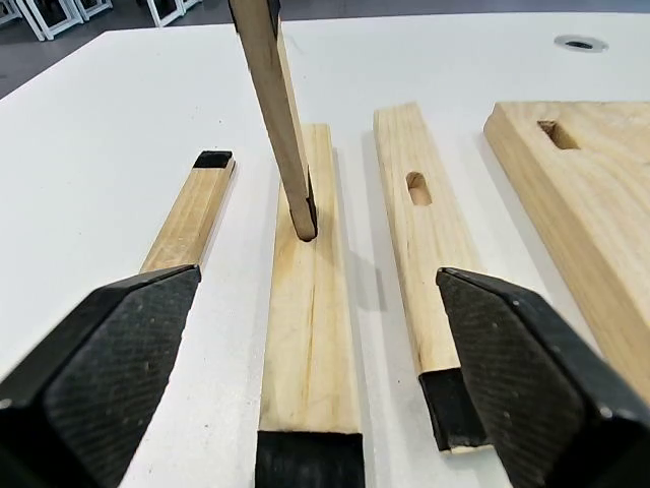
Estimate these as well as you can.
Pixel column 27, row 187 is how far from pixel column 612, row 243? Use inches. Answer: 15.0
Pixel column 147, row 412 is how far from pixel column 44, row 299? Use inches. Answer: 6.1
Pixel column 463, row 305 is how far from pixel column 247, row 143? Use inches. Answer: 9.2
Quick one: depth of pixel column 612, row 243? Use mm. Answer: 139
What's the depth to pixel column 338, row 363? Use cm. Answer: 12.1
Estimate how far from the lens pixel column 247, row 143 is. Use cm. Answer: 26.1
